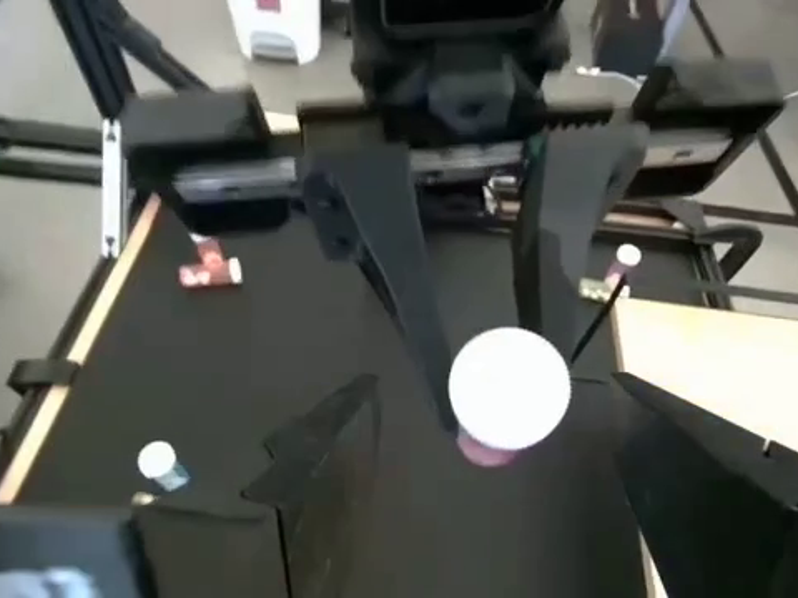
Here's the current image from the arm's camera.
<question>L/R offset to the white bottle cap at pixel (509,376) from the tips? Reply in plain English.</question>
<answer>With respect to the gripper tips, the lateral displacement of the white bottle cap at pixel (509,376) is 0.004 metres right.</answer>
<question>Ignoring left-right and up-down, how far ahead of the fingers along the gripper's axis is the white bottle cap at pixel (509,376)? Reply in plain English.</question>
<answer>For the fingertips to be even with the white bottle cap at pixel (509,376), the arm must advance 0.007 metres.</answer>
